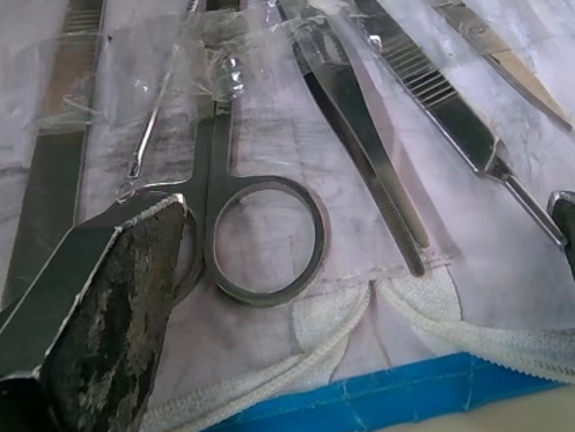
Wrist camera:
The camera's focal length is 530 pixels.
From the camera, how far is the surface at x=372, y=329? A rough figure will do. Use a full sentence.
The photo places the surface at x=372, y=329 at a depth of 91 mm.
The surface at x=372, y=329 to the surface at x=447, y=179, how far? A rough figure will do. Use a full sentence.
The distance of the surface at x=372, y=329 from the surface at x=447, y=179 is about 34 mm.
From this vantage point, how far off is the surface at x=456, y=180? A rough figure will do. Use a full sentence.
Measured from the camera, the surface at x=456, y=180 is 103 mm away.
Would you say the surface at x=447, y=179 or the surface at x=487, y=424 is farther from the camera? Use a full sentence.
Between the surface at x=447, y=179 and the surface at x=487, y=424, the greater distance from the camera belongs to the surface at x=447, y=179.
Work out how far the surface at x=388, y=72 is from the surface at x=268, y=234. A rough figure will do. Use a full sentence.
The surface at x=388, y=72 and the surface at x=268, y=234 sit about 47 mm from each other.
